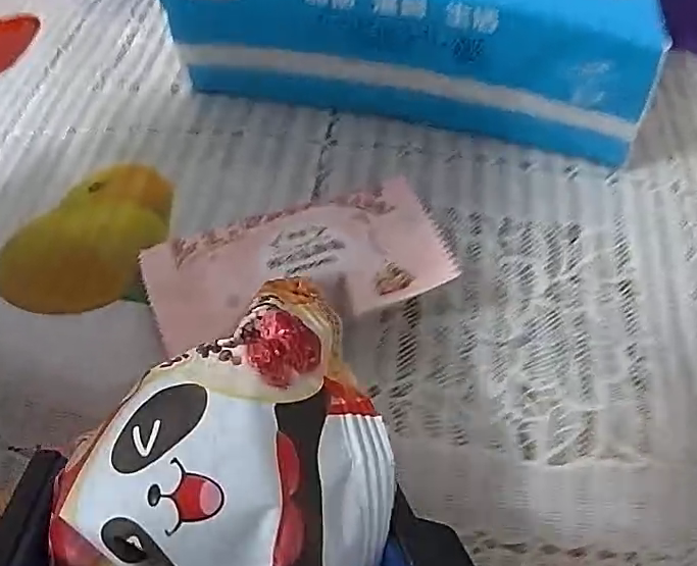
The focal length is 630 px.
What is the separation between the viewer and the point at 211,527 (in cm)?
7.7

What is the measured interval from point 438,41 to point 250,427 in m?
0.13

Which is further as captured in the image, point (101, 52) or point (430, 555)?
point (101, 52)

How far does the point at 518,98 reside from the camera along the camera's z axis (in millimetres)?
179

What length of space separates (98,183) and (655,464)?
0.602 ft

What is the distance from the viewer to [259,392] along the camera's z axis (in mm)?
88

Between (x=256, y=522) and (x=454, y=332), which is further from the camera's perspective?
(x=454, y=332)

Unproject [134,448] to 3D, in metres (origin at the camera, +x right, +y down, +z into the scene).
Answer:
(-0.029, 0.023, 0.080)

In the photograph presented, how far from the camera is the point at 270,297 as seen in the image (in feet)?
0.34

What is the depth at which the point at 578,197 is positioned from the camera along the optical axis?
0.19 meters

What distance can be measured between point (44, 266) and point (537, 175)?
154 millimetres

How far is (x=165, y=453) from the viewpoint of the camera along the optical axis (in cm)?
8.0

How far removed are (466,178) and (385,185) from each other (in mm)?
29

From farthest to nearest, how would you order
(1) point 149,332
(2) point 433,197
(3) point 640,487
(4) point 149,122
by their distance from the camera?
(4) point 149,122
(2) point 433,197
(1) point 149,332
(3) point 640,487

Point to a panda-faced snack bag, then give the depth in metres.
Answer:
[238, 479], 0.080 metres

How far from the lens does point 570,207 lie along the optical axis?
0.18m

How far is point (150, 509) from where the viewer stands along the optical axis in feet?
0.25

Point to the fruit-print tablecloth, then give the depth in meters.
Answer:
[605, 388], 0.149 meters

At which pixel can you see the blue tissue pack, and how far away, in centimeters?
(411,10), 16.4 centimeters

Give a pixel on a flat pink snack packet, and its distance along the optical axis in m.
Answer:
[299, 250], 0.151 m

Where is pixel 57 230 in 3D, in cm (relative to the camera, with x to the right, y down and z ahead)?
(-9.0, -1.7, 18.0)
